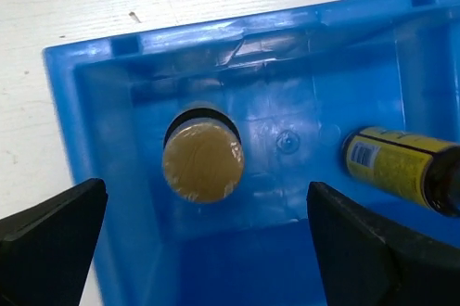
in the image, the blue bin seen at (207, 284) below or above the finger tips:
below
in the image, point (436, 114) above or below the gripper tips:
above
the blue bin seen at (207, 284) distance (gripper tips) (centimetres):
9
